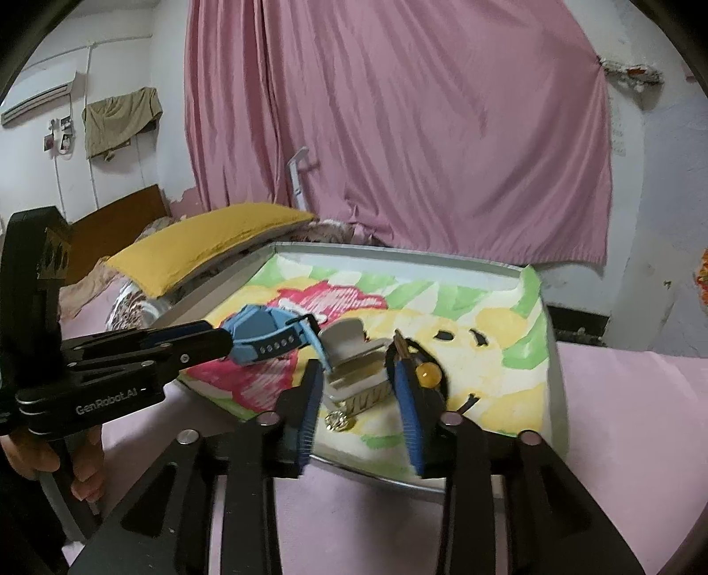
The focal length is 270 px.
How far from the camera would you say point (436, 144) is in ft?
3.266

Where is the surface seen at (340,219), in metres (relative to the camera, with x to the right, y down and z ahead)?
(-0.081, -0.406, 1.354)

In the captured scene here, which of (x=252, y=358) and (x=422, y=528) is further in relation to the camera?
(x=252, y=358)

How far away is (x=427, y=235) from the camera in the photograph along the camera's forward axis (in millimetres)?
1244

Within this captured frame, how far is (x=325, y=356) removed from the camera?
150mm

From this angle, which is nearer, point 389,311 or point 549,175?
point 389,311

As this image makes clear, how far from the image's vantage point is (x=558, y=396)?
0.126 meters

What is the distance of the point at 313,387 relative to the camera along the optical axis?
96 mm

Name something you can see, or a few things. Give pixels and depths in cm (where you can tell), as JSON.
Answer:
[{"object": "small gold ring", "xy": [337, 420]}, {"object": "amber bead", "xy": [428, 374], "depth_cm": 16.3}, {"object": "pink bedcover", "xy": [620, 420]}]

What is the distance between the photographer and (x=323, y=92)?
3.395 feet

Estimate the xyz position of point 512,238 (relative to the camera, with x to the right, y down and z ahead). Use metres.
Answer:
(0.696, -0.268, 1.049)

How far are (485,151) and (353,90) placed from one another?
0.652m

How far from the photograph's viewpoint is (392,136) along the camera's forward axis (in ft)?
3.470

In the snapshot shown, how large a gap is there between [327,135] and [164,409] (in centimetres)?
134.3

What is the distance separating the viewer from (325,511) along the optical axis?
0.379ft

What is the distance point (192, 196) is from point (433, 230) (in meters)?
1.869

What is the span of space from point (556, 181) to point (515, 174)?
0.626ft

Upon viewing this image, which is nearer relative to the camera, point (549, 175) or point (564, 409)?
point (564, 409)
